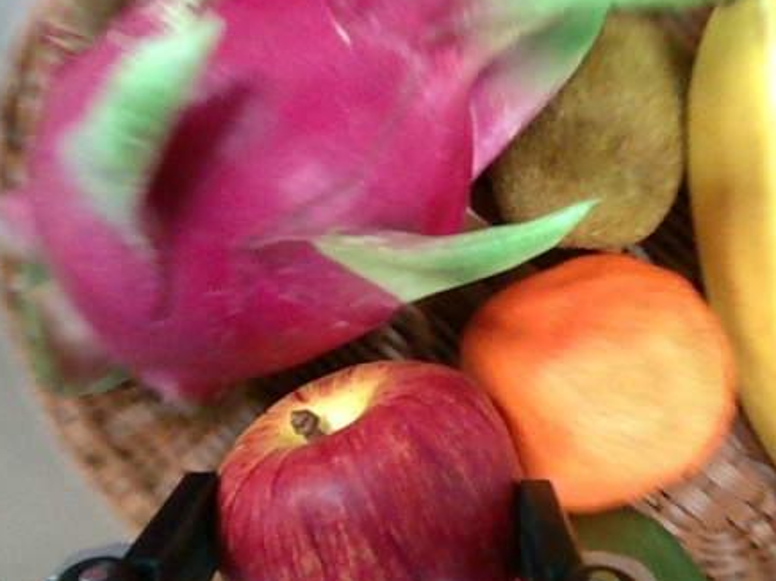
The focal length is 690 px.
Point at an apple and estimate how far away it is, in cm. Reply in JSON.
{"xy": [368, 526], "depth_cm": 12.5}
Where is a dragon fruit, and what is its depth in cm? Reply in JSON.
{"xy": [261, 147], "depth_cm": 13.2}
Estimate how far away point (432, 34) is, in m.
0.138
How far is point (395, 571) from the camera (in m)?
0.124
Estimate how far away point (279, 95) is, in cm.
13.3
